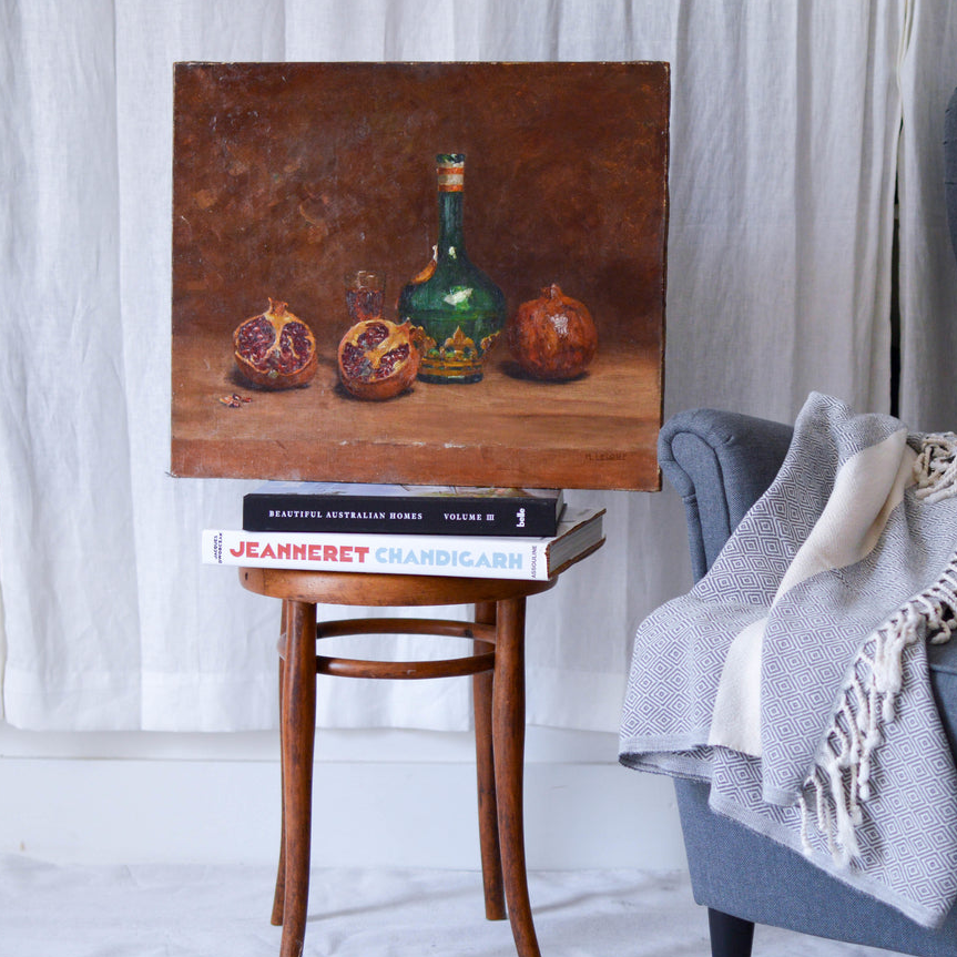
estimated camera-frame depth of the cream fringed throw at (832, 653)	160 centimeters
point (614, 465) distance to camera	194 centimeters
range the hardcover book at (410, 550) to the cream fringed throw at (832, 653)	45 centimeters
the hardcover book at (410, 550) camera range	180 centimeters
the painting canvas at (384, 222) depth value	196 centimeters
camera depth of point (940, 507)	181 centimeters
